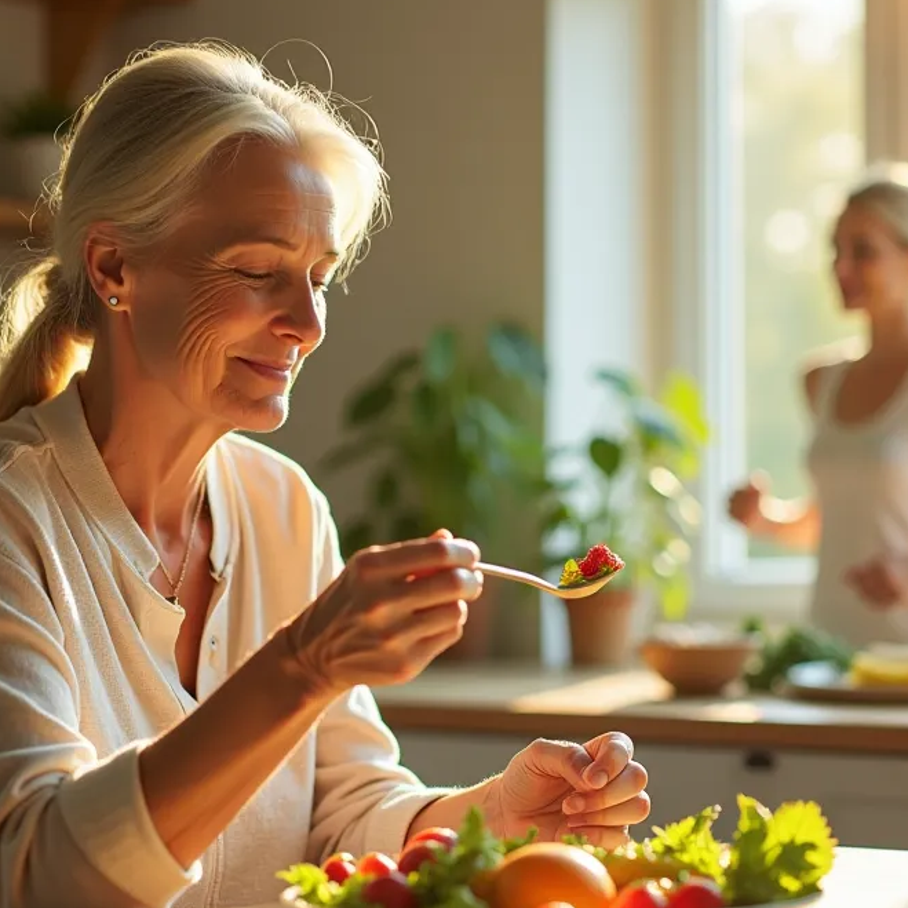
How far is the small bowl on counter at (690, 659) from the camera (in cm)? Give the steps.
Edges: (640, 649), (755, 649)
Actual span ≈ 16.1 cm
Apparent span = 755 - 640 = 115 px
Focal length ≈ 1960 px
Distance = focal length · actual span / apparent span = 1960 · 16.1 / 115 = 274.4 cm
